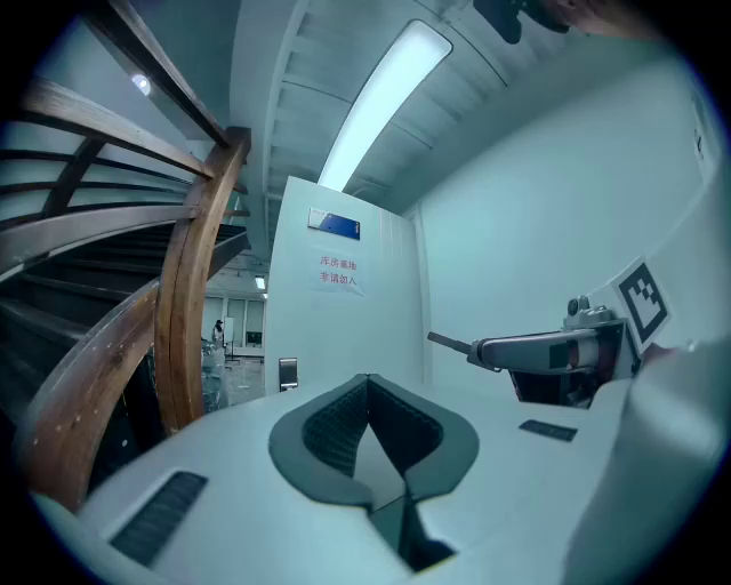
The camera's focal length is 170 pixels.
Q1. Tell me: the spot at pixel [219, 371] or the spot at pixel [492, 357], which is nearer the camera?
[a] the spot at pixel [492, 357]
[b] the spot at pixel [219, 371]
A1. a

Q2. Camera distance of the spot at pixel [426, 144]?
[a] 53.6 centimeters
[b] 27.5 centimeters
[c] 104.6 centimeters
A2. c

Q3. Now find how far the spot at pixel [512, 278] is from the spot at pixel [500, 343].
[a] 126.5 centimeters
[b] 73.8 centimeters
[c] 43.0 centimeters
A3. b

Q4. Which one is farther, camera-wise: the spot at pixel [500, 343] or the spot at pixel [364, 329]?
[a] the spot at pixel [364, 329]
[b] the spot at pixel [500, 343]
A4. a

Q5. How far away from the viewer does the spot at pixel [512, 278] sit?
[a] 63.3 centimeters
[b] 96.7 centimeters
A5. a

